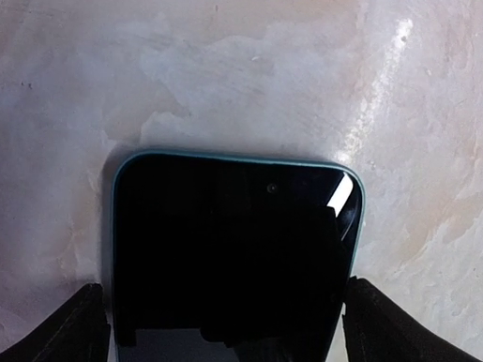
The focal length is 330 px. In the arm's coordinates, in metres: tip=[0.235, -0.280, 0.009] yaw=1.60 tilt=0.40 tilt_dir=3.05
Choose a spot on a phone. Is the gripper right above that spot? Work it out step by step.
Phone: at (234, 247)
Going straight down, the gripper lands at: (224, 299)
Gap right in the image ≈ 0.004 m
Gap up in the image ≈ 0.019 m
Image right, in the arm's axes = (cos(yaw), sin(yaw)) = (cos(1.60), sin(1.60)) = (-0.029, 1.000)
Image up, in the arm's axes = (-sin(yaw), cos(yaw)) = (-1.000, -0.029)
Move = gap right * image right + gap up * image up = 0.004 * (-0.029, 1.000) + 0.019 * (-1.000, -0.029) = (-0.019, 0.003) m
New position = tip + move = (0.235, -0.280) + (-0.019, 0.003) = (0.216, -0.277) m
Distance to move = sqrt((-0.019)^2 + 0.003^2) = 0.019 m
Lined up (within 0.02 m)? 0.019 < 0.02, so yes
